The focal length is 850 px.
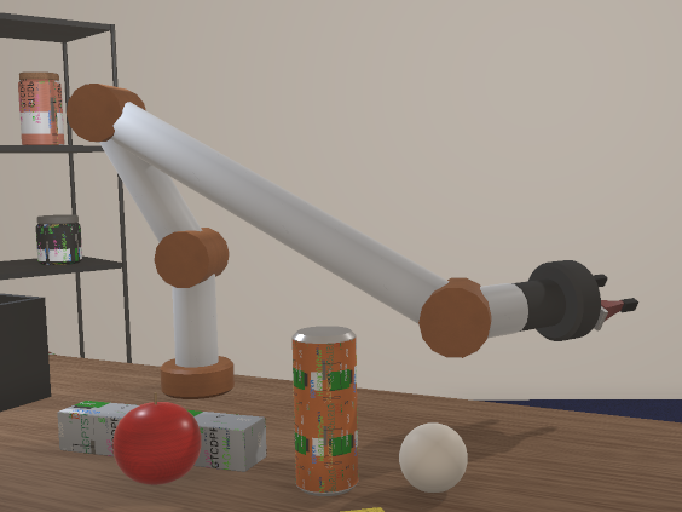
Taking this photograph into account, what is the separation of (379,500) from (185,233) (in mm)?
430

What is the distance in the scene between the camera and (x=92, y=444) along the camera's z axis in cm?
82.2

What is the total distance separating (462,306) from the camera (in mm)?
779

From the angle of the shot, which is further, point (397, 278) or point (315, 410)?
point (397, 278)

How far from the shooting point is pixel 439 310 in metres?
0.783

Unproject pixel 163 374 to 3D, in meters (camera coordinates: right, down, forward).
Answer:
(-0.209, 0.140, 1.020)

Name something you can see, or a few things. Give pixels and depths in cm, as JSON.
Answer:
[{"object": "ball", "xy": [433, 458], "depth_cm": 67.7}, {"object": "can", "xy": [325, 409], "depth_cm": 69.0}]

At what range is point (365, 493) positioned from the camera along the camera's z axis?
0.706 m

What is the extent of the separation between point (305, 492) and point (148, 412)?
14.9 cm

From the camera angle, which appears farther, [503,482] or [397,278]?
[397,278]

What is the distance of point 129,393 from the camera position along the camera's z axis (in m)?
1.040

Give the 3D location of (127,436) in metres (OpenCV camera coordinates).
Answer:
(-0.177, 0.150, 0.715)

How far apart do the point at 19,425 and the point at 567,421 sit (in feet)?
1.904

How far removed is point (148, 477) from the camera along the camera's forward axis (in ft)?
2.349

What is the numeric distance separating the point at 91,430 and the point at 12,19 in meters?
1.063

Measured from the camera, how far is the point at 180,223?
1009mm

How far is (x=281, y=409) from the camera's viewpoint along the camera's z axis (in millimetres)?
957
